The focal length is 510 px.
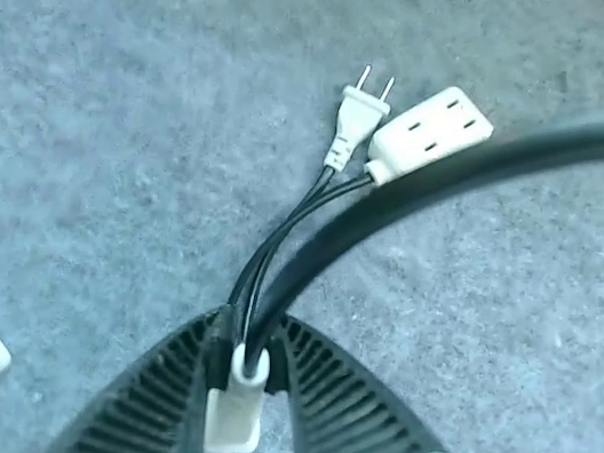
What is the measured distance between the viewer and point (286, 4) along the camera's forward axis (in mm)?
270

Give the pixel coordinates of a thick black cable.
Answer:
(462, 171)

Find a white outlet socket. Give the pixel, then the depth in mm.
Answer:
[429, 132], 230 mm

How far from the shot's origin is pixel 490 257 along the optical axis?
0.773 ft

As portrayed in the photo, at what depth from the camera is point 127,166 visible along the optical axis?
238 mm

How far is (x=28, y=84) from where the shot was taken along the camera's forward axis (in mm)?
247

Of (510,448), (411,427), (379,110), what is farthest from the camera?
(379,110)

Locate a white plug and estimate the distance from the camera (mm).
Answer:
[235, 402], 120 mm

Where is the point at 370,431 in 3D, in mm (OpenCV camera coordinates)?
(12, 35, 88)

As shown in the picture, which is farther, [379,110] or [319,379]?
[379,110]

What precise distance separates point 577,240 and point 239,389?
0.189 metres

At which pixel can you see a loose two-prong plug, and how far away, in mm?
(362, 112), 242 mm

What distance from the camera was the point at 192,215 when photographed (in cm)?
23.3

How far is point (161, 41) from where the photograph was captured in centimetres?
25.8

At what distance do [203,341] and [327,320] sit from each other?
0.117m

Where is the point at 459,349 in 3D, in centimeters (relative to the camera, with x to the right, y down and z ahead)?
(6.7, 5.3, 22.3)

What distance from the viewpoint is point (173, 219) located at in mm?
232

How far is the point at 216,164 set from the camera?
0.241m

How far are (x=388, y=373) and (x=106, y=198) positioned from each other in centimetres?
14.6

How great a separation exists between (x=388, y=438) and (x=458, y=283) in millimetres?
155

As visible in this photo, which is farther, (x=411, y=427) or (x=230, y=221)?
(x=230, y=221)
